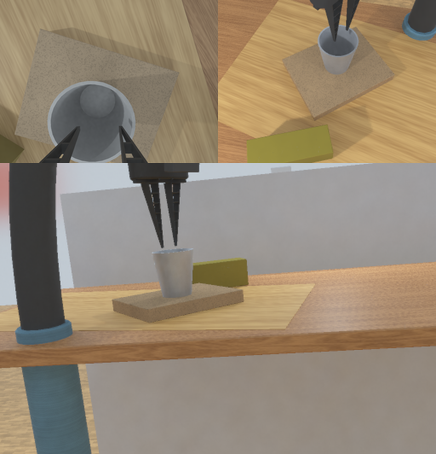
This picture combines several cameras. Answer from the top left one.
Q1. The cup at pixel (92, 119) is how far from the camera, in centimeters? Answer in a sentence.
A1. The cup at pixel (92, 119) lies at roughly 22.2 cm from the camera.

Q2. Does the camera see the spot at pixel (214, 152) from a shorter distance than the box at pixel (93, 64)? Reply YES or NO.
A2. NO

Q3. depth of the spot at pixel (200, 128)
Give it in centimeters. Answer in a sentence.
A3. The range from the camera to the spot at pixel (200, 128) is 26.4 cm.

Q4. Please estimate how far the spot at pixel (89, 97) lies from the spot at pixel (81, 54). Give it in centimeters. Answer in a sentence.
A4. Measured in 3D, the distance from the spot at pixel (89, 97) to the spot at pixel (81, 54) is 6.3 cm.

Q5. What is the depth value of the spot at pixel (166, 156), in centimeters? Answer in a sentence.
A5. The picture puts the spot at pixel (166, 156) at a depth of 27.0 cm.

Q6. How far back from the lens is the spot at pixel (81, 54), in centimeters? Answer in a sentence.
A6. The spot at pixel (81, 54) appears at a camera distance of 22.1 cm.

